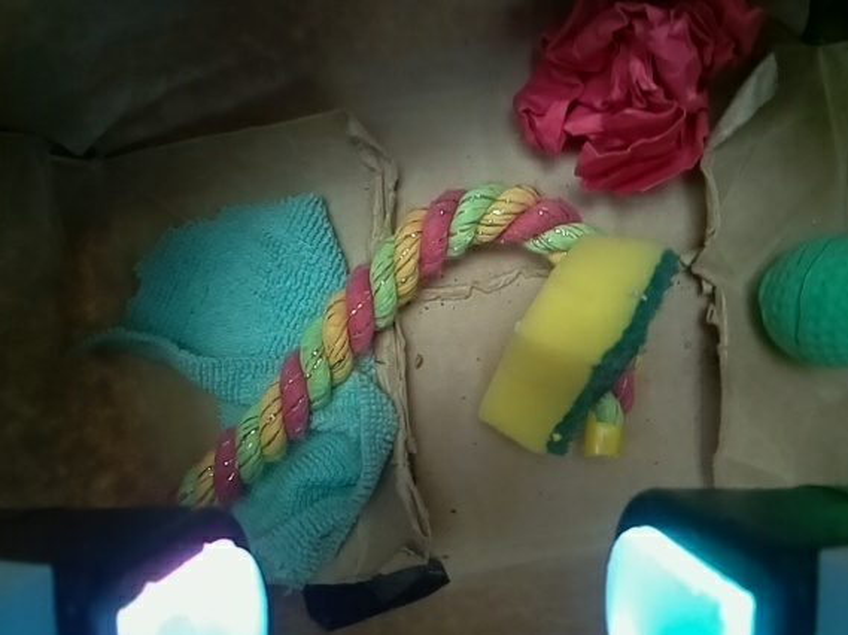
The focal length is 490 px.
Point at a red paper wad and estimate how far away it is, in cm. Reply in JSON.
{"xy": [626, 82], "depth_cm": 12.1}
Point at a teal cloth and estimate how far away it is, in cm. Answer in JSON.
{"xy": [264, 382], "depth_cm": 15.9}
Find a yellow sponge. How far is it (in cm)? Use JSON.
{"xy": [578, 345], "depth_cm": 11.6}
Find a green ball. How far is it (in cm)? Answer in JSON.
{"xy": [835, 300], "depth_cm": 12.8}
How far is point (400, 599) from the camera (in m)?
0.166
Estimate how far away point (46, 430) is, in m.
0.143
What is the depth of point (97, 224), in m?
0.159
